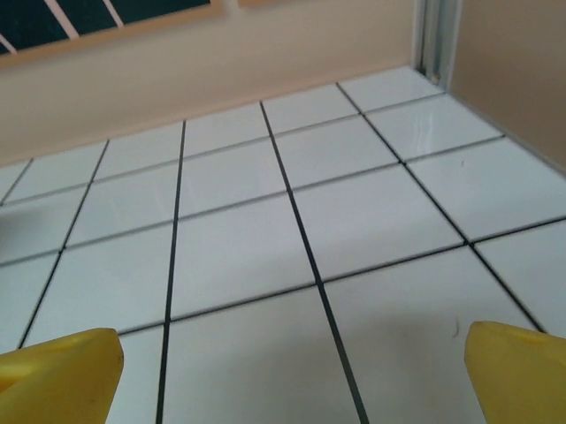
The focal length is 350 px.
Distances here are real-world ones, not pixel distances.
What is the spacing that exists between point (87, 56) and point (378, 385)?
1.525ft

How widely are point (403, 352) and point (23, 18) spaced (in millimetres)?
501

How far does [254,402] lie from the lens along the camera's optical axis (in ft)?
0.574

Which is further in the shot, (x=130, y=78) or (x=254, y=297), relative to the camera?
(x=130, y=78)

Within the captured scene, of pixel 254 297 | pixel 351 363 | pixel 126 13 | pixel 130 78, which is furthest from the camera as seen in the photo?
pixel 130 78

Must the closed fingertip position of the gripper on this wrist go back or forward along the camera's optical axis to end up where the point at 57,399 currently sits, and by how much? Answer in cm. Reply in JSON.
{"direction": "back", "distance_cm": 2.3}

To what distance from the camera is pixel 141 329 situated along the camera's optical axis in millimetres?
220

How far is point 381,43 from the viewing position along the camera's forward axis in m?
0.461

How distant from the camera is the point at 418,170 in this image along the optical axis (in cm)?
28.8

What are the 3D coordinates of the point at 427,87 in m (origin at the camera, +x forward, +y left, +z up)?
(0.396, -0.165, 0.146)

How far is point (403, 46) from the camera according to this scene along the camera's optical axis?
1.536 ft

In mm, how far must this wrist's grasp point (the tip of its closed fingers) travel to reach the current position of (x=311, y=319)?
115

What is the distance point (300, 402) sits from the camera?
0.561 feet

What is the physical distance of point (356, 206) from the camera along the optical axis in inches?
10.62

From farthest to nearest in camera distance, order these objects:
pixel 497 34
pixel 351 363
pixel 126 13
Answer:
pixel 126 13
pixel 497 34
pixel 351 363

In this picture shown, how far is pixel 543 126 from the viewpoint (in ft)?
1.067

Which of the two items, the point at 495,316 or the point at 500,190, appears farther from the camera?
the point at 500,190

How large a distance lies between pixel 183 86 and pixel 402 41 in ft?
0.976

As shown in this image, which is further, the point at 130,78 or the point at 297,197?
the point at 130,78

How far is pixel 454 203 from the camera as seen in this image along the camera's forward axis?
0.829 feet

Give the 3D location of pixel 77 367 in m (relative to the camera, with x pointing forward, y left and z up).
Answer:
(0.077, 0.046, -0.034)

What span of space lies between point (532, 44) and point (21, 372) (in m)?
0.431

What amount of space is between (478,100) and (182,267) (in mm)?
388

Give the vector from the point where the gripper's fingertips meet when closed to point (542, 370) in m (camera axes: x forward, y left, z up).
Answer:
(-0.027, -0.048, 0.005)

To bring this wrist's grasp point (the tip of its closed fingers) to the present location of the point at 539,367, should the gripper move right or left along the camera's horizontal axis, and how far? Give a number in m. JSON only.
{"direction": "right", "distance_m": 0.048}

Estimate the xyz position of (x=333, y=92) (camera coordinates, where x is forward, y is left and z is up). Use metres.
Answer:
(0.430, -0.063, 0.152)

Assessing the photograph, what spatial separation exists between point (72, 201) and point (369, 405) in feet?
1.083
